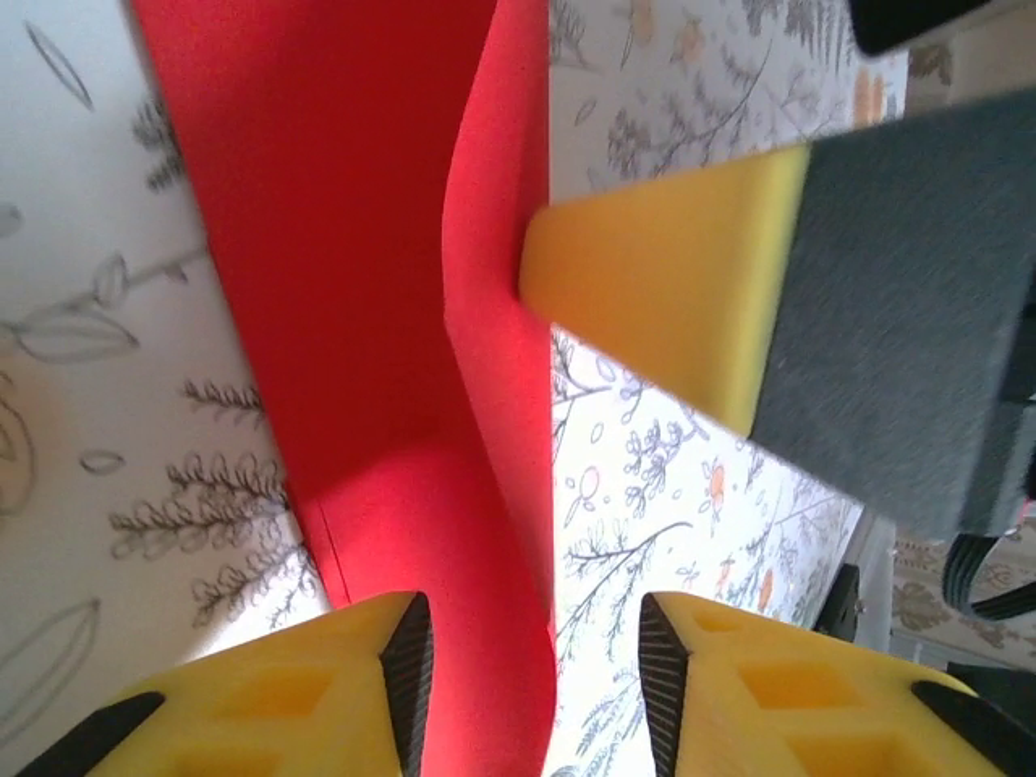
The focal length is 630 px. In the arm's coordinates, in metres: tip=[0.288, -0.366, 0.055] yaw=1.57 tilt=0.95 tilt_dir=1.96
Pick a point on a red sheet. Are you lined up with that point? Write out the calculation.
Red sheet: at (318, 109)
Going straight down, the gripper lands at: (415, 575)
Offset right in the picture ≈ -0.013 m
Offset up in the picture ≈ 0.075 m
Picture right, in the arm's axes = (cos(yaw), sin(yaw)) = (cos(1.57), sin(1.57)) = (0.001, 1.000)
Picture up, in the arm's axes = (-sin(yaw), cos(yaw)) = (-1.000, 0.001)
Move = offset right × picture right + offset up × picture up = -0.013 × (0.001, 1.000) + 0.075 × (-1.000, 0.001) = (-0.075, -0.013) m
Goal = tip + move = (0.288, -0.366) + (-0.075, -0.013) = (0.213, -0.379) m
Distance to move = √((-0.075)² + (-0.013)²) = 0.076 m
Lined up (within 0.02 m)? 0.076 ≥ 0.02, so no
